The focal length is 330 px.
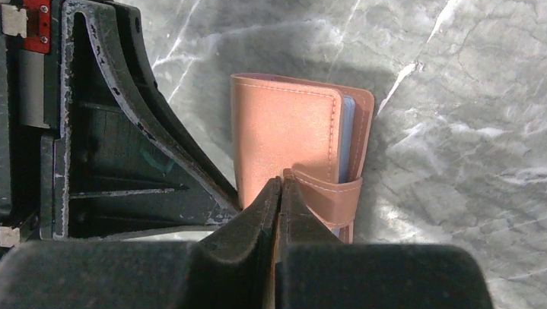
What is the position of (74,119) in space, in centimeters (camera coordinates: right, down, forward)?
(-7.6, -1.3, 13.0)

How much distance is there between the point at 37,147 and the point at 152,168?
0.141 ft

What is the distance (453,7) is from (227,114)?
0.459ft

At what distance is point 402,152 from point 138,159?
0.12 metres

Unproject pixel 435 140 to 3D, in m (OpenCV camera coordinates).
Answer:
(0.069, -0.006, 0.136)

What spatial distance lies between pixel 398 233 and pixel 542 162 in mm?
67

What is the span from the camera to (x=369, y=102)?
0.15 meters

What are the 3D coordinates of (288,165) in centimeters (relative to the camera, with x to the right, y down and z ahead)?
(0.7, 0.5, 15.6)

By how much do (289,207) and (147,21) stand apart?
20.5 centimetres

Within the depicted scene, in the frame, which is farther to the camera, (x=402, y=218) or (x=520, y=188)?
(x=402, y=218)

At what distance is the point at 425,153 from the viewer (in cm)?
14.0

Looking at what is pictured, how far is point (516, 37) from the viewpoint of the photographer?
11.0 centimetres

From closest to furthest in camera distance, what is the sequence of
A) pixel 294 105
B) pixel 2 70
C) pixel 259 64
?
pixel 2 70, pixel 294 105, pixel 259 64

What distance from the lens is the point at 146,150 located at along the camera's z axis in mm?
150

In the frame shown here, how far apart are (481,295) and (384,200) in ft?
0.44

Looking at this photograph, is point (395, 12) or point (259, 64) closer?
point (395, 12)

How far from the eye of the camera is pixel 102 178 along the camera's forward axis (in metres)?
0.15

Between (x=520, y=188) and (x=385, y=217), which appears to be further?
(x=385, y=217)

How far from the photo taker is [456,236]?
139mm

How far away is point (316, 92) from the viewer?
0.14 m

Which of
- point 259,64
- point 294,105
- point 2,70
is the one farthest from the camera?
point 259,64

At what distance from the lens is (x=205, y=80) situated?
220 mm

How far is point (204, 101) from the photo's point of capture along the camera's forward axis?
8.91 inches
